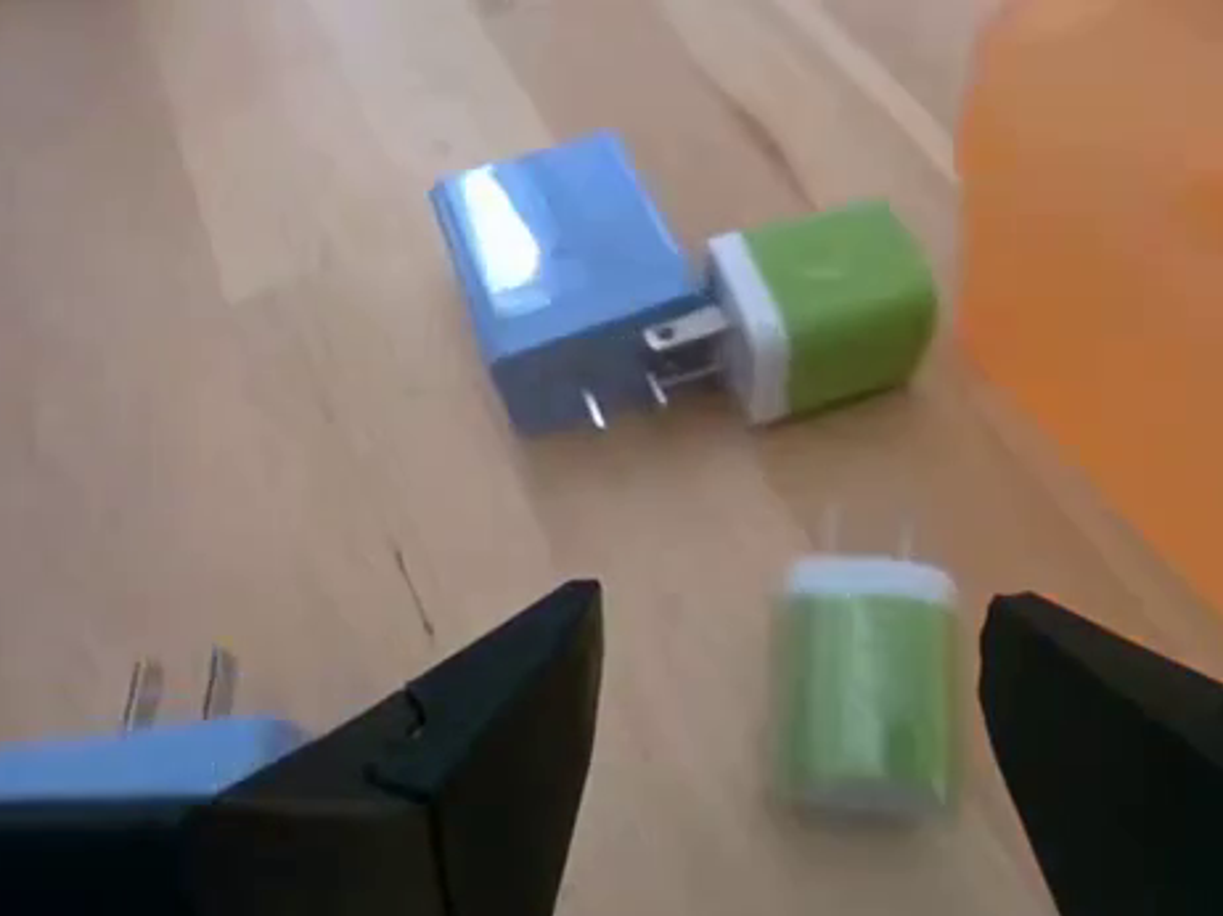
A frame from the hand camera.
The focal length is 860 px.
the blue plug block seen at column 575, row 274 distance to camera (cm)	17
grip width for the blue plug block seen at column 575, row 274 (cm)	4
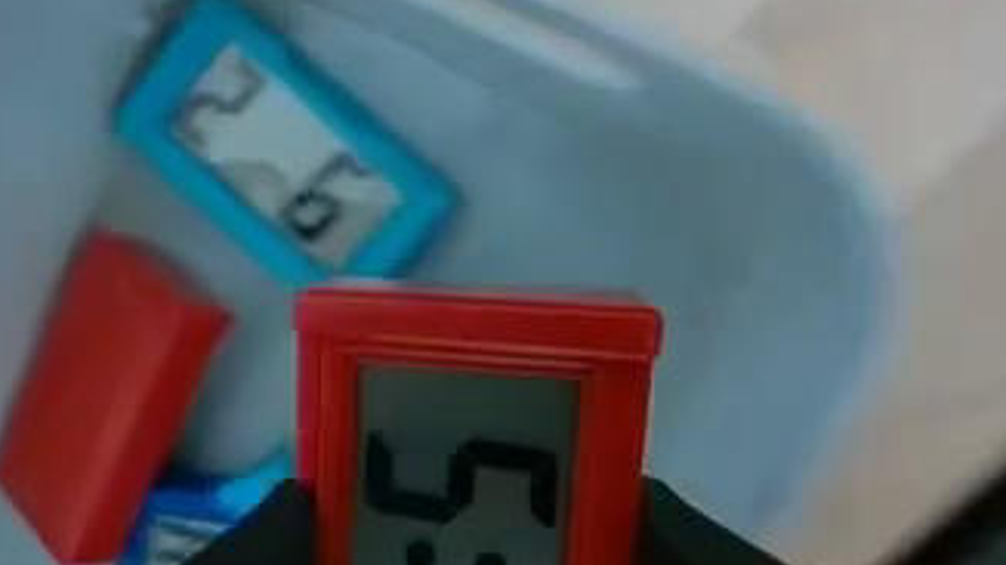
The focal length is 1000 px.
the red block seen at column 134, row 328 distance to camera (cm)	20
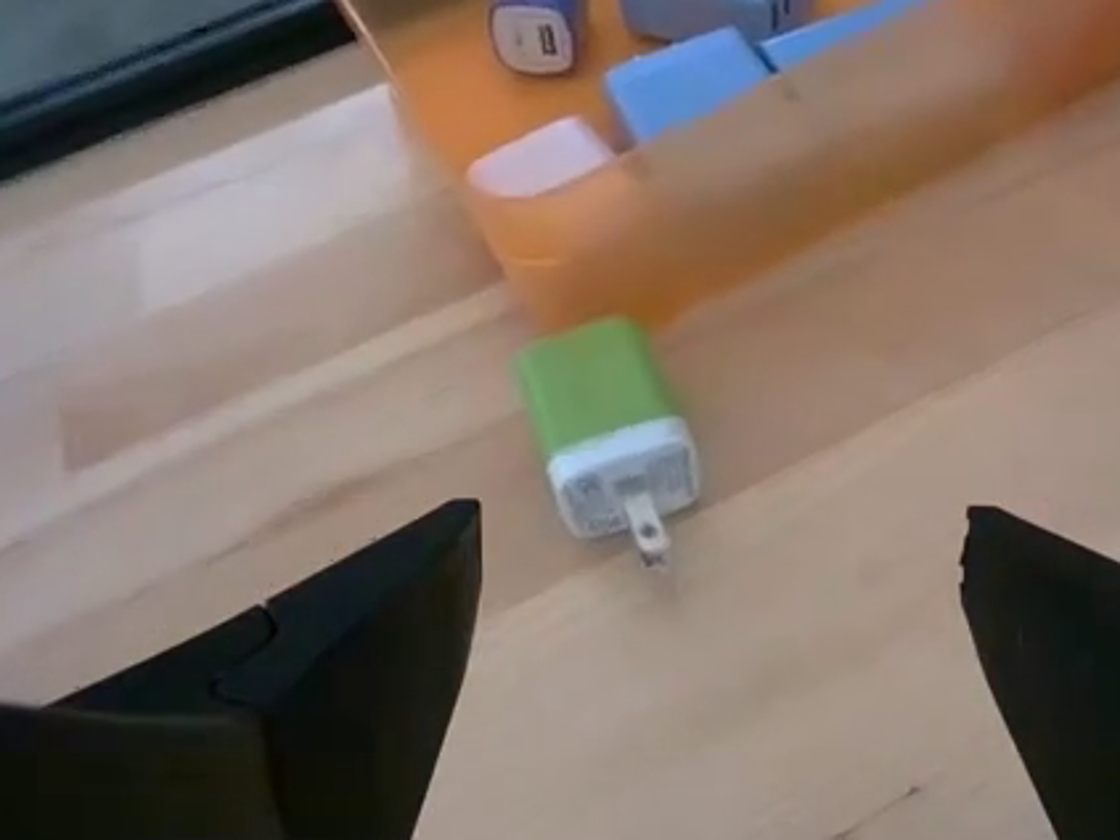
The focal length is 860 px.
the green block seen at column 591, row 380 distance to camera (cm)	19
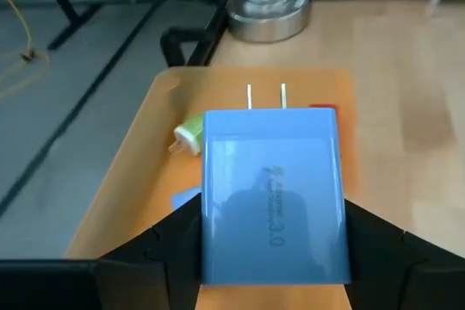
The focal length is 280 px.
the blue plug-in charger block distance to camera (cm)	8
